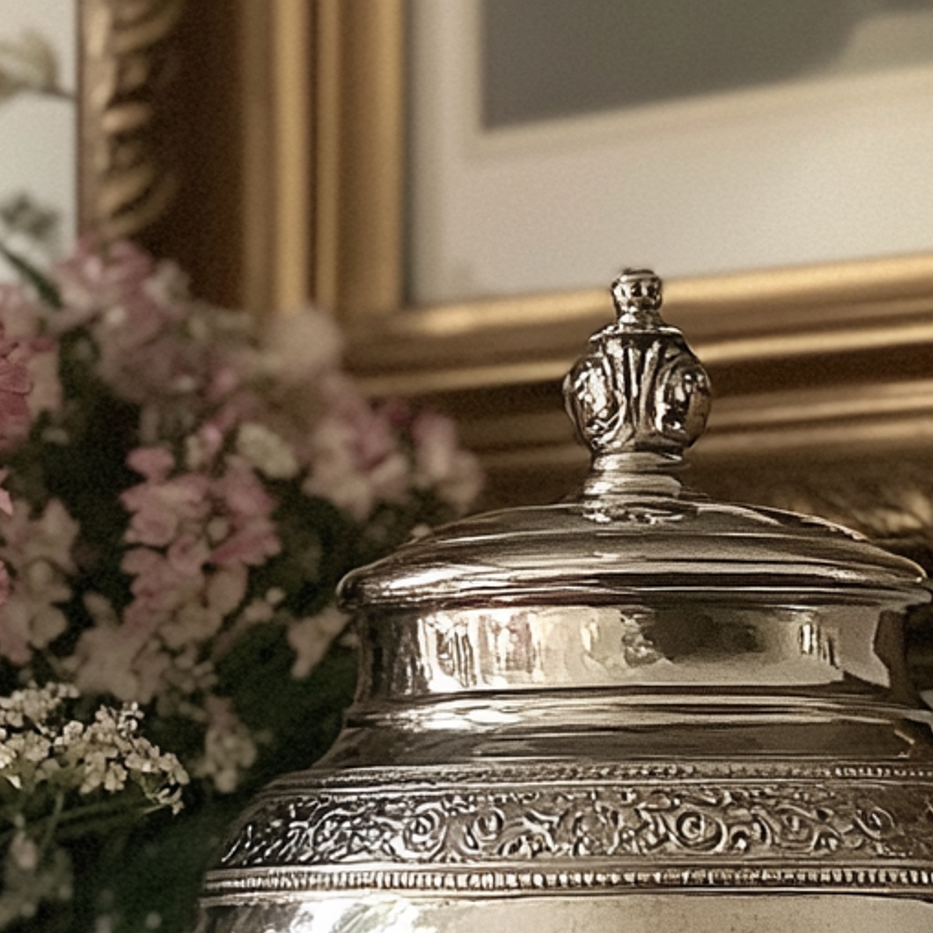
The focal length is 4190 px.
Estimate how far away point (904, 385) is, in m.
1.196
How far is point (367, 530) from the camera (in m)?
1.206
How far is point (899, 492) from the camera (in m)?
1.188
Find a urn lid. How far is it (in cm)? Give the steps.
Location: (635, 504)
Endpoints: (341, 583), (911, 561)
Apparent span = √((911 - 341)² + (583 - 561)²) = 570 px
Actual span ≈ 14.1 cm
Depth = focal length × actual span / apparent span = 4190 × 14.1 / 570 = 103.6 cm
